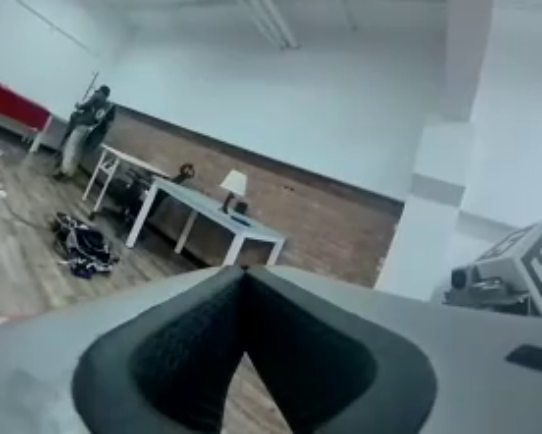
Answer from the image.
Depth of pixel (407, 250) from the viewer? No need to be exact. 2.3 m
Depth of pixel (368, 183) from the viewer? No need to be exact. 2.6 m
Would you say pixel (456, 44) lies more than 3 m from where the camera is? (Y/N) N
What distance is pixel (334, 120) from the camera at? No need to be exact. 2.8 m
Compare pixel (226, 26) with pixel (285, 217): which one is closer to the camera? Pixel (285, 217)
